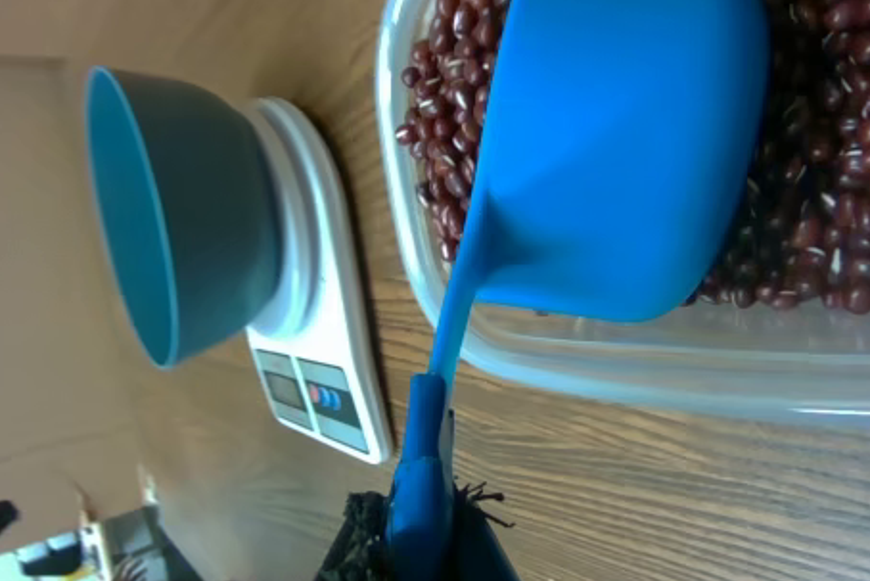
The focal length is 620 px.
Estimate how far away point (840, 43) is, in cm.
12.6
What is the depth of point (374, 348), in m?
0.361
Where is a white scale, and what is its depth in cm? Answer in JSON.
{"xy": [307, 332], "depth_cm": 37.5}
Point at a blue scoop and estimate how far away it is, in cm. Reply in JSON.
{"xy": [625, 102], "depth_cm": 11.3}
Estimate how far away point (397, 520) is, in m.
0.076
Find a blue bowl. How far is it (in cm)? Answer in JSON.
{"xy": [183, 186], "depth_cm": 28.1}
